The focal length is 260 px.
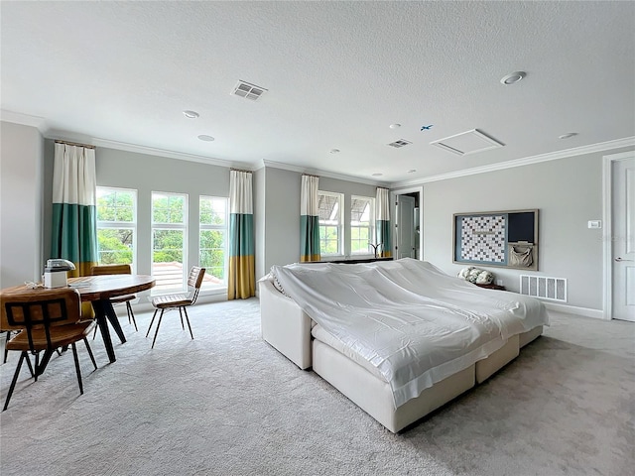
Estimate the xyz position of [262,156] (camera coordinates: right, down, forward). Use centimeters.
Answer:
(-101, -150, 483)

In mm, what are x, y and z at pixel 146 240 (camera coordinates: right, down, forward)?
(-2877, 42, 4434)

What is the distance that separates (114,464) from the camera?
1438 mm

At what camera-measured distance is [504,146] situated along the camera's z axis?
13.4ft

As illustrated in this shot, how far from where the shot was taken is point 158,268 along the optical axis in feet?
15.1

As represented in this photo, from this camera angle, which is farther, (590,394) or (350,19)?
(590,394)

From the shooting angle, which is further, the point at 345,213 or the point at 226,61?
the point at 345,213

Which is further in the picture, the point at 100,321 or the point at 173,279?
the point at 173,279

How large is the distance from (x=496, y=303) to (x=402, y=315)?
120 cm

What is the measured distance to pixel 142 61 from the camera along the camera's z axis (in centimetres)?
220

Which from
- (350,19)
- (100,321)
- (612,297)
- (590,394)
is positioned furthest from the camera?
(612,297)

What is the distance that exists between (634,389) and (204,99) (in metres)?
4.70

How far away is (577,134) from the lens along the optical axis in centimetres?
359

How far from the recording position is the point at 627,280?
150 inches

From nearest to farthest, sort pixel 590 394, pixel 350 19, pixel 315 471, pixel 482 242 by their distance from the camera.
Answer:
pixel 315 471 → pixel 350 19 → pixel 590 394 → pixel 482 242

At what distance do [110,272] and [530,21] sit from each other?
4899 mm

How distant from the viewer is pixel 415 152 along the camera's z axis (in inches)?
176

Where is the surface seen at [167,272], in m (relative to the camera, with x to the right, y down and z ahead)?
(-2.68, 0.61, 4.70)

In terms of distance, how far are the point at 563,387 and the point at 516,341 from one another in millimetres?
498

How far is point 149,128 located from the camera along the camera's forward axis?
3.61m

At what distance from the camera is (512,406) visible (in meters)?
1.95

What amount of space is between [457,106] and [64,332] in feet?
14.0

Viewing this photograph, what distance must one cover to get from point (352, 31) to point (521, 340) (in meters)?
3.38
